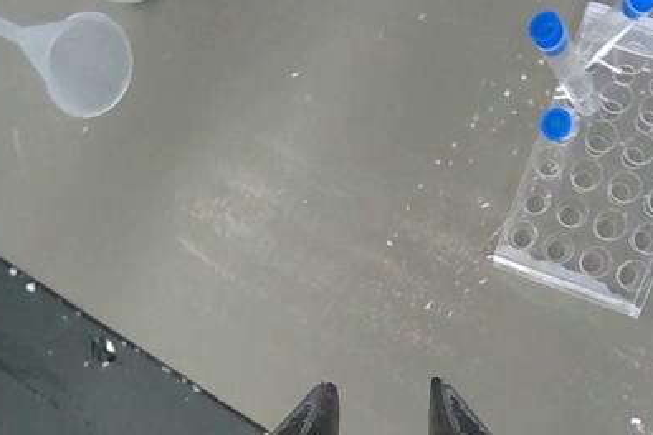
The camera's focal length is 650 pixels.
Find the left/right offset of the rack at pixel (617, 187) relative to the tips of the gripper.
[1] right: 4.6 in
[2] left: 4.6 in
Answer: 1
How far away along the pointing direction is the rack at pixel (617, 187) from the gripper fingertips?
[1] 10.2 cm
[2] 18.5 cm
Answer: 2
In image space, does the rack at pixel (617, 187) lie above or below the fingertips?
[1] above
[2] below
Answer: 1
